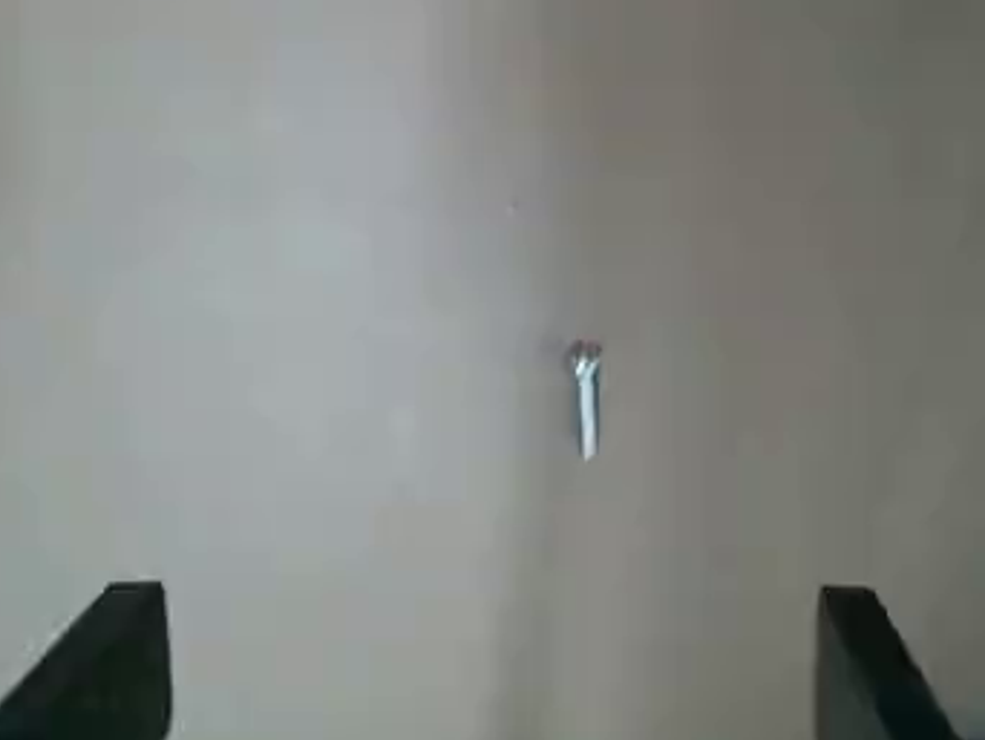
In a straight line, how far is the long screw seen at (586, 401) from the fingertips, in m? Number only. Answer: 0.17
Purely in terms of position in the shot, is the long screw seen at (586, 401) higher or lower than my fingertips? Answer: higher
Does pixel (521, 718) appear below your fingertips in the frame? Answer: yes
